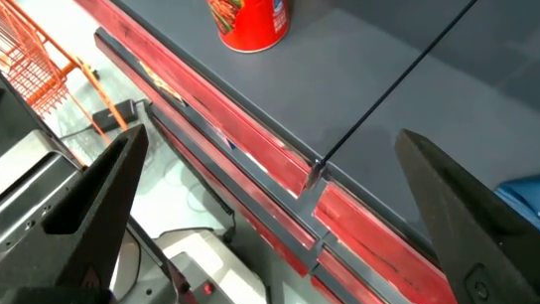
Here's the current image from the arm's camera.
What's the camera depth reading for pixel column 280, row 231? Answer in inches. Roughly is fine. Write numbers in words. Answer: thirty-eight inches
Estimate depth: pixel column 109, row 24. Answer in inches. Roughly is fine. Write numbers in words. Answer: fifteen inches
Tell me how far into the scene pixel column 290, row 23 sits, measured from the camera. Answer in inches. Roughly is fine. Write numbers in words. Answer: twelve inches
